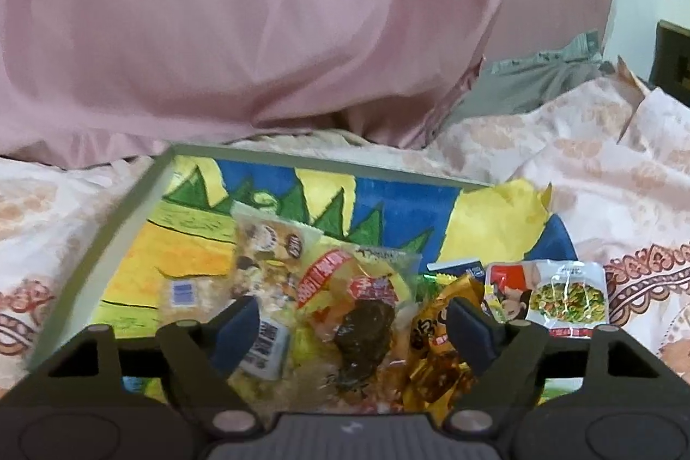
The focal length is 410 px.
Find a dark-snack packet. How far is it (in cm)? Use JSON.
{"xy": [365, 326], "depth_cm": 20.4}
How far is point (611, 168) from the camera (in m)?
0.34
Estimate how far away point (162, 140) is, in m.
0.45
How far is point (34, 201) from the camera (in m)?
0.27
